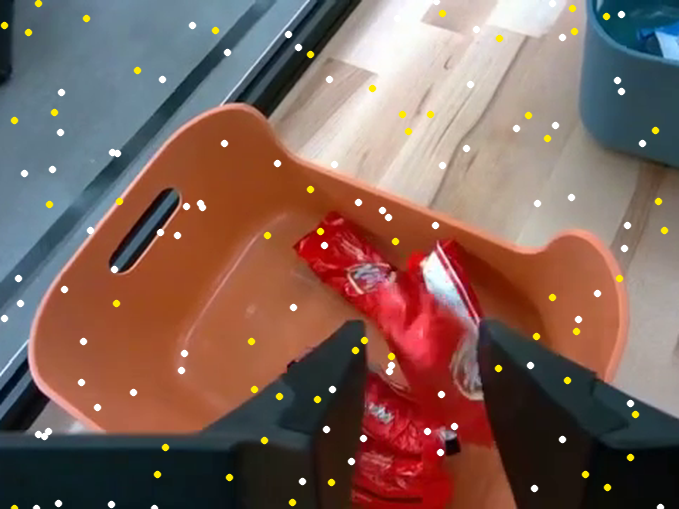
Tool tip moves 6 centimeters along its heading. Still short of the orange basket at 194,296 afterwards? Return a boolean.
True
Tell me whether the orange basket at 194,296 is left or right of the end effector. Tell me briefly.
My answer: left.
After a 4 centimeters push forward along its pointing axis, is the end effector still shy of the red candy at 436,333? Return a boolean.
True
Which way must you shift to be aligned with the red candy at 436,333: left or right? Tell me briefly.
Right, as far as I can tell.
